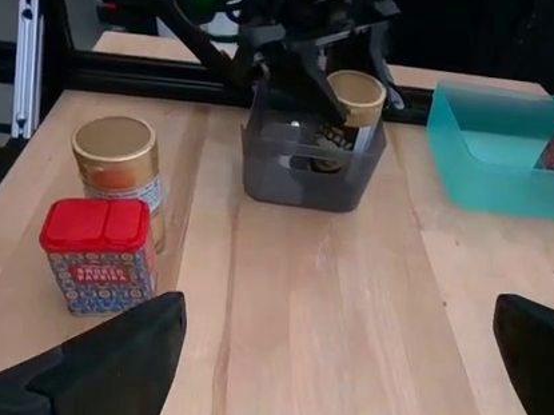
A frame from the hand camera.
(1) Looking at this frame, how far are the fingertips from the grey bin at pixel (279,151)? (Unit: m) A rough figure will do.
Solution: 0.31 m
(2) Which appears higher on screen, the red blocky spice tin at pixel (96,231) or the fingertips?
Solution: The red blocky spice tin at pixel (96,231)
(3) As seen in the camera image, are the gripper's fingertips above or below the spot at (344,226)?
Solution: Below
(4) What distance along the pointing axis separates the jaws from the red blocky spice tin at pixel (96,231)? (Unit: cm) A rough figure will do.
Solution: 17 cm
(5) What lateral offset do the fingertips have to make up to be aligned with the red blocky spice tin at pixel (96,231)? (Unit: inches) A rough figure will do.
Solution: Left by 6 in
